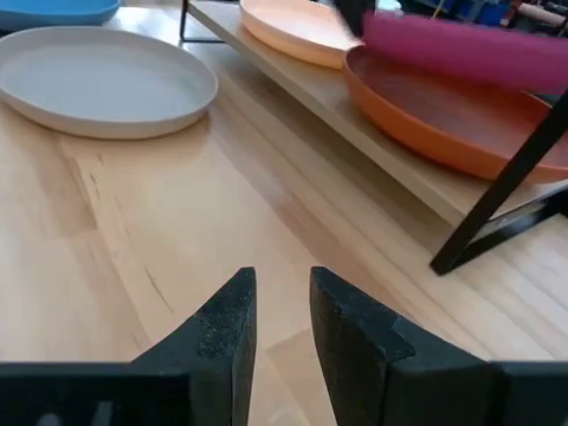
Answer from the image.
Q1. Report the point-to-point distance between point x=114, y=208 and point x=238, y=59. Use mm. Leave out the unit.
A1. 305

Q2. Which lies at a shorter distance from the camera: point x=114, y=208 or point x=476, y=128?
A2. point x=114, y=208

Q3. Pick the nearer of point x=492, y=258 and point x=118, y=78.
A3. point x=492, y=258

